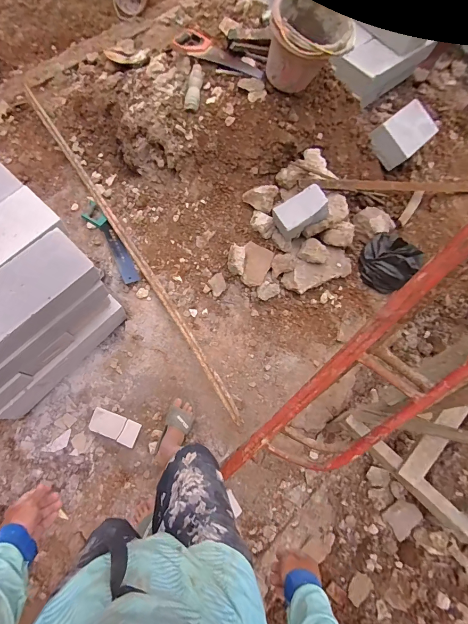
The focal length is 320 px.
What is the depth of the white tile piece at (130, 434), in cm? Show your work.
Opposite edges: (134, 421), (123, 446)
Real size ≈ 11.2 cm
Size in the image = √((134 - 123)² + (446 - 421)²) = 27 px
Distance = focal length × real size / size in the image = 320 × 11.2 / 27 = 132.7 cm
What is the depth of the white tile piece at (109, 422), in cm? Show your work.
Opposite edges: (91, 417), (122, 429)
Real size ≈ 14.1 cm
Size in the image = √((122 - 91)² + (429 - 417)²) = 33 px
Distance = focal length × real size / size in the image = 320 × 14.1 / 33 = 136.7 cm
